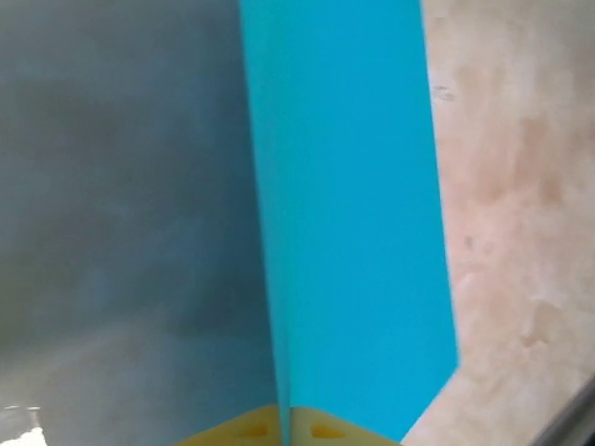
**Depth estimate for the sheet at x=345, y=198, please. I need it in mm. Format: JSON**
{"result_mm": 176}

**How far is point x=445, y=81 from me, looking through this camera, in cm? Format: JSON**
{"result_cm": 21.4}

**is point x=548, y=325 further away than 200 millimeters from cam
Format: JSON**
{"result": true}

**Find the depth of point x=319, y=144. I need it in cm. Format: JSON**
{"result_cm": 16.6}

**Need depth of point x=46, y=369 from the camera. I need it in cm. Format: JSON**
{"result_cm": 11.7}

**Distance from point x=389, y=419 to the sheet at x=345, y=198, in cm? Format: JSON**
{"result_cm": 9.7}

